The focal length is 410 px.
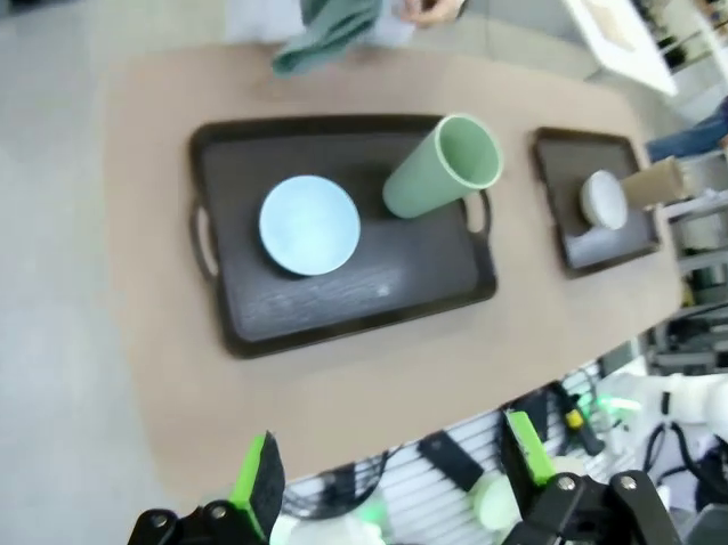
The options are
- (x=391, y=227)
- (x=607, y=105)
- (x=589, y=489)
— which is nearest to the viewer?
(x=589, y=489)

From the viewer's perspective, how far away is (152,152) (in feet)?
1.450

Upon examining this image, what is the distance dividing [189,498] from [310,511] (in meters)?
0.236

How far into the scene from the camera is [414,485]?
707 millimetres

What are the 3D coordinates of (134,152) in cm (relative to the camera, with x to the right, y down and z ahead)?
(-27.4, -14.6, 42.9)

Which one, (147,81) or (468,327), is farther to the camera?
(468,327)

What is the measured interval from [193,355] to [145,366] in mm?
58

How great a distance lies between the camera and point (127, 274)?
413 mm

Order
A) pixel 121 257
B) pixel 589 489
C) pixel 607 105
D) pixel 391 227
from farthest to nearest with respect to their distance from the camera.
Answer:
1. pixel 607 105
2. pixel 391 227
3. pixel 121 257
4. pixel 589 489

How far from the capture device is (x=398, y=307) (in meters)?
0.577

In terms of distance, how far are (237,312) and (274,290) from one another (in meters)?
0.054

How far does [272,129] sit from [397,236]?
0.761 feet

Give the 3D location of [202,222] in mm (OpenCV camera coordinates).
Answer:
(-191, -59, 464)

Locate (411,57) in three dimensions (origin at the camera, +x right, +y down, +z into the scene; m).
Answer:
(0.085, -0.382, 0.667)

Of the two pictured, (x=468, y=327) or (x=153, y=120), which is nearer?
(x=153, y=120)

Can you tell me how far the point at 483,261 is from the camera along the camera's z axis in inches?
25.52

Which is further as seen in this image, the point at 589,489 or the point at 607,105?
the point at 607,105

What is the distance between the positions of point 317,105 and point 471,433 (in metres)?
0.681

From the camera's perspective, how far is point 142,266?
423 mm

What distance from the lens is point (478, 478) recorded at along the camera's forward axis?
2.477 feet

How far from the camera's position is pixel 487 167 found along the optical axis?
1.502ft

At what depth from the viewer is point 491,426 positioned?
32.06 inches

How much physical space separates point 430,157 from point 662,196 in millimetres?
589
